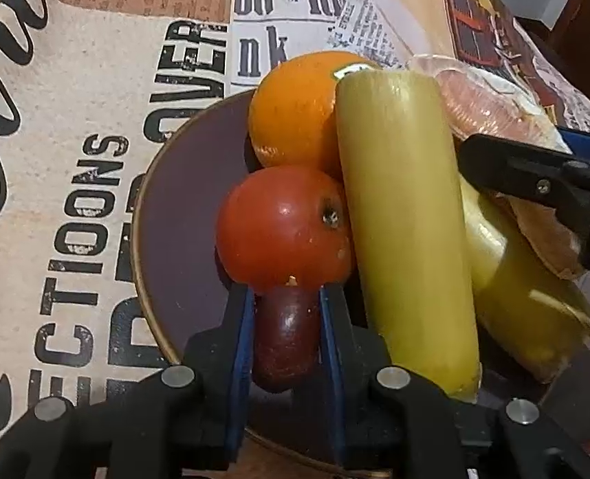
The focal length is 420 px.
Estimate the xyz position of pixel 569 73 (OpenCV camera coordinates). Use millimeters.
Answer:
(1382, -783, 1663)

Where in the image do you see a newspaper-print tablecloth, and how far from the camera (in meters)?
[14,158], 0.170 meters

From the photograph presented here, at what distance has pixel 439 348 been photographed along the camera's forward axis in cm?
12.1

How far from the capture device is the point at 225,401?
7.9cm

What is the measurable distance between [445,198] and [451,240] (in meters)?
0.013

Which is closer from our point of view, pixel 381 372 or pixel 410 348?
pixel 381 372

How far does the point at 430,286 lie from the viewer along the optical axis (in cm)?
12.1

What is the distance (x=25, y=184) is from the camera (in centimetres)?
16.4

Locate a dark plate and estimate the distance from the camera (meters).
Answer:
[188, 214], 0.160 meters

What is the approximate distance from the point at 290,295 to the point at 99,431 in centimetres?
6.9

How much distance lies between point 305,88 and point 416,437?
5.08 inches

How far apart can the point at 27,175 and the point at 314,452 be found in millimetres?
167

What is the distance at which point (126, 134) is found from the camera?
19.5cm

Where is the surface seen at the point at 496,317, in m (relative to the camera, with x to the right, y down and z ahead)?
(0.072, 0.030, 0.139)

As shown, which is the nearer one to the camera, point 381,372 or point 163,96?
point 381,372

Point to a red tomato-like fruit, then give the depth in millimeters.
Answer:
(282, 227), 129 millimeters

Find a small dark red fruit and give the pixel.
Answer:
(282,344)

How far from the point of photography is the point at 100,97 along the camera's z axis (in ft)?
0.666

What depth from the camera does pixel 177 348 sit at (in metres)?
0.124

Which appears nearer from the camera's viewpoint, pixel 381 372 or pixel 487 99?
pixel 381 372

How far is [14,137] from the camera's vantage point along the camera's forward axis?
175 mm
